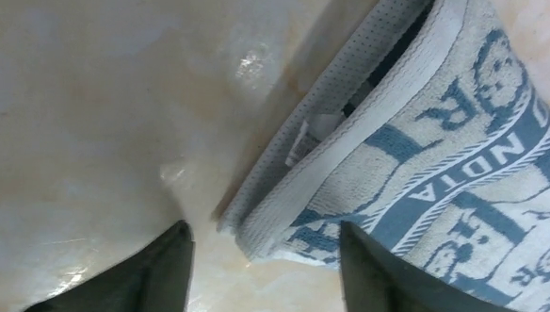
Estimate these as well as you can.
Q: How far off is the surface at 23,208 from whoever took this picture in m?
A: 0.122m
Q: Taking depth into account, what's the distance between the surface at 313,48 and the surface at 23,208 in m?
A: 0.104m
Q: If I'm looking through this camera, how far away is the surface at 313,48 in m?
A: 0.135m
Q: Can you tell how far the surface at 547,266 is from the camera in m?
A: 0.251m
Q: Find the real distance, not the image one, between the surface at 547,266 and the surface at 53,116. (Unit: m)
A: 0.281m
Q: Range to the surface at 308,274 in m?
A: 0.191m
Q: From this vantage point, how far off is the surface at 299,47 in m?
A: 0.133m
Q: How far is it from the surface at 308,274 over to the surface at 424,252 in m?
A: 0.057m
